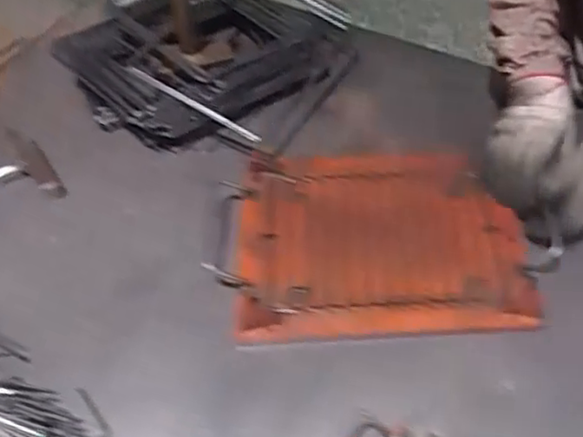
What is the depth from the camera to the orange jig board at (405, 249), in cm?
70.6
